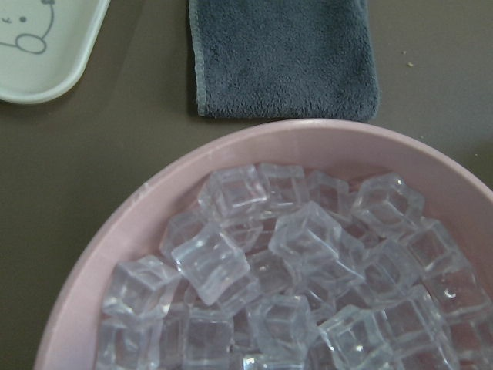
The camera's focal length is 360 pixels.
Prompt: Imagine arms parked at each side of the frame. Which arm, left or right, would need to stretch more to reach the pink bowl at <347, 149>?
Response: Left

Prompt: After a top-bottom mirror of this image, would the part of the pink bowl at <347, 149> sit in the left or right half?
Response: Right

